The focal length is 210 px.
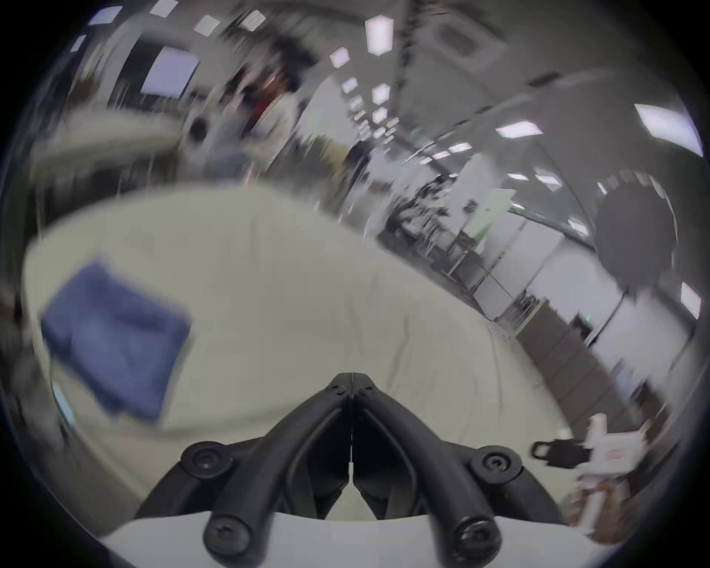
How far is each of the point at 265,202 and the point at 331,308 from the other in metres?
0.644

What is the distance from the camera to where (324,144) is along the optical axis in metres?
5.574

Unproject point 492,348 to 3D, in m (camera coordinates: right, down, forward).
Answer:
(0.669, 0.311, 0.850)

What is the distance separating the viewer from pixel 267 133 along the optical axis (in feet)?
3.958

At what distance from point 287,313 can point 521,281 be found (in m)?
3.228

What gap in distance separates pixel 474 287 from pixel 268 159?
3.714 meters

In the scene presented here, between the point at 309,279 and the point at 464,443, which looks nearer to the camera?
the point at 464,443

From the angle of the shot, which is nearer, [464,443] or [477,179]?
[464,443]

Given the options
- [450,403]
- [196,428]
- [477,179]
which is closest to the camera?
[196,428]

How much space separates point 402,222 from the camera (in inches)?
160.06

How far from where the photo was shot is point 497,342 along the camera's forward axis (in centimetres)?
96.8

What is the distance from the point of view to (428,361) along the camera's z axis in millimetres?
512

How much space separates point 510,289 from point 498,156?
4904 millimetres

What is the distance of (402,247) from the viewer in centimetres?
399.0

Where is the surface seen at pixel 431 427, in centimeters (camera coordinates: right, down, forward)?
(14.8, 27.5, 32.7)

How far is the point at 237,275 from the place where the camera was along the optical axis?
40.8 centimetres

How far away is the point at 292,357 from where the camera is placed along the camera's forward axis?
327 millimetres

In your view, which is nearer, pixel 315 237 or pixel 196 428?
pixel 196 428

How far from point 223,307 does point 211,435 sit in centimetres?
21.8

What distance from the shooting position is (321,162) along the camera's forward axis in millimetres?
5748

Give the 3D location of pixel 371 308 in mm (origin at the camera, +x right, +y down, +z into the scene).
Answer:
(46, 65, 588)

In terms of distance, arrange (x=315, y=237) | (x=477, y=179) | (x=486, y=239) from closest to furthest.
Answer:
(x=315, y=237) < (x=486, y=239) < (x=477, y=179)

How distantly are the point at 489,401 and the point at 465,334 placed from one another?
0.372 metres
